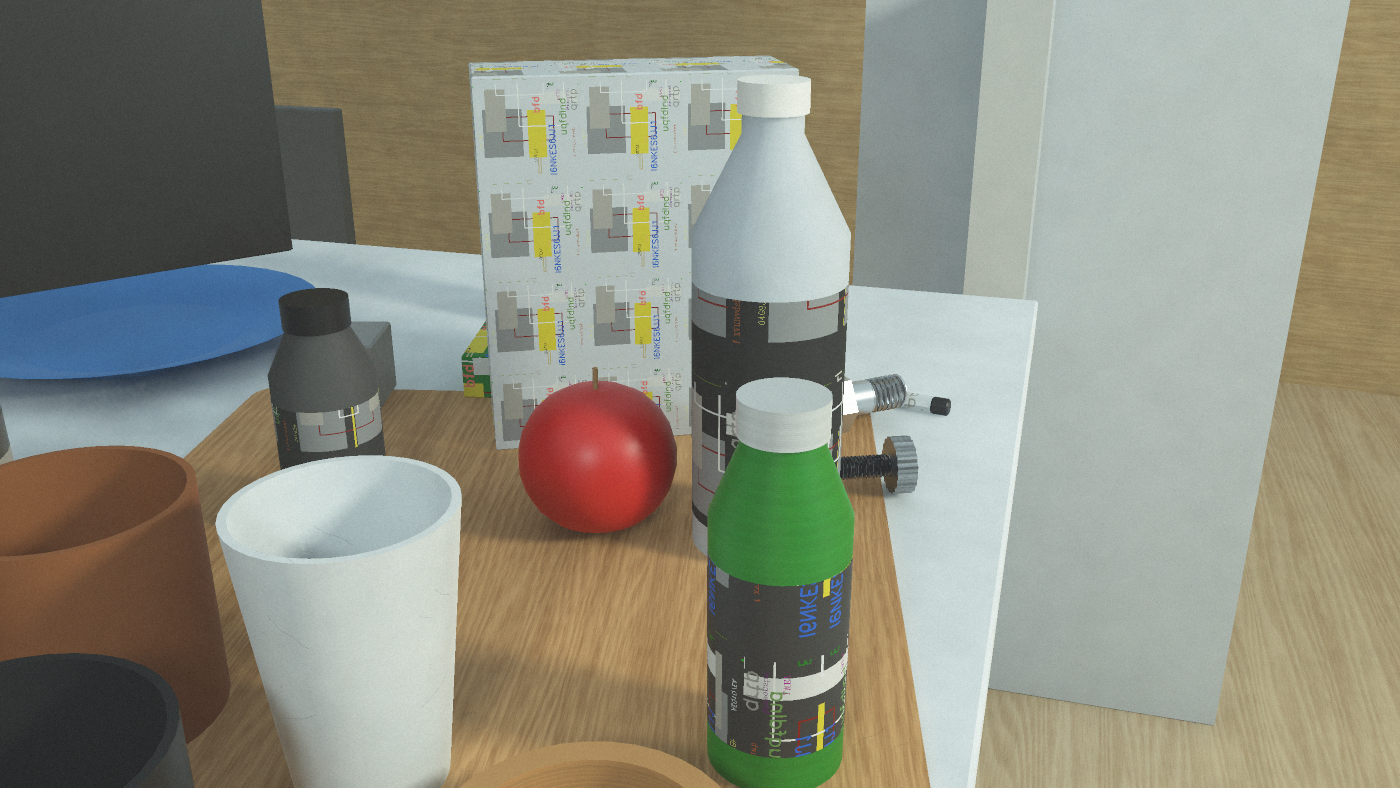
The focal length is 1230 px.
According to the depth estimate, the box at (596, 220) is 631 mm from the camera.
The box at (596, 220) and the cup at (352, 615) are 315 mm apart.
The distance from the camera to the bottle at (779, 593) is 382 mm.
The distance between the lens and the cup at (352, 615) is 360 mm.
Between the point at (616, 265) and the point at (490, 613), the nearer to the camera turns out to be the point at (490, 613).
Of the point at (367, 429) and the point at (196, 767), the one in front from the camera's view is the point at (196, 767).
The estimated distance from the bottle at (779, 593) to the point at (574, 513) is 188 mm.
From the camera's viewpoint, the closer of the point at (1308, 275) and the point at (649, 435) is the point at (649, 435).
